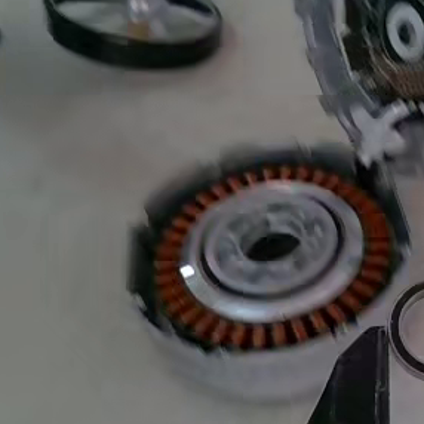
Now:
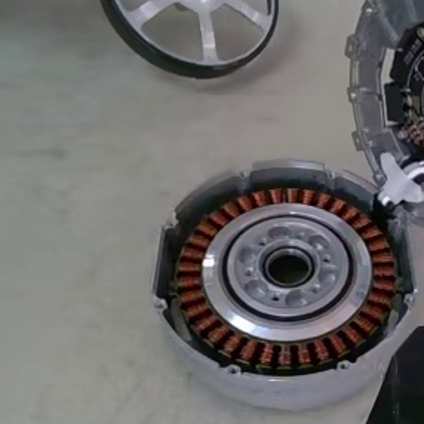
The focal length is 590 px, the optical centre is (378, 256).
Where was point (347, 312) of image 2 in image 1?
[342, 278]
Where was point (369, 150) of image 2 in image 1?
[339, 110]
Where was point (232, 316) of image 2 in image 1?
[216, 304]
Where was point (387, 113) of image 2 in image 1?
[349, 64]
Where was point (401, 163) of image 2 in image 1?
[373, 114]
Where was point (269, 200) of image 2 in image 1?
[243, 183]
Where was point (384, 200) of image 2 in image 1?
[366, 160]
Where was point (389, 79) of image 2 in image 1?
[344, 27]
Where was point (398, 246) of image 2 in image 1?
[388, 205]
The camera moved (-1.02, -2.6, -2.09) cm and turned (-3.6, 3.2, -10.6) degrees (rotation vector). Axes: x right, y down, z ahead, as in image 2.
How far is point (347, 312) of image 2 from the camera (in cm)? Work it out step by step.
In image 1: (342, 278)
Lens distortion: small
Without the rotation = (342, 278) rotated by (3.6, -3.2, 10.6) degrees = (309, 231)
Disparity in y = 231 - 312 = -81 px
Pixels from centre = 231 - 256 = -25 px
Depth = (focal length * move down - pixels from centre * move ahead) / disparity = (590 * (-2.6) - (-25) * (-2.09)) / (-81) = (-1534 - 52.25) / (-81) = -1586.25 / (-81) = 19.6 cm
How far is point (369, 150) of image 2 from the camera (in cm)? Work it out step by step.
In image 1: (339, 110)
Lens distortion: small
Without the rotation = (339, 110) rotated by (3.6, -3.2, 10.6) degrees = (337, 62)
Disparity in y = 62 - 150 = -88 px
Pixels from centre = 62 - 256 = -194 px
Depth = (focal length * move down - pixels from centre * move ahead) / disparity = (590 * (-2.6) - (-194) * (-2.09)) / (-88) = (-1534 - 405.46) / (-88) = -1939.46 / (-88) = 22.0 cm
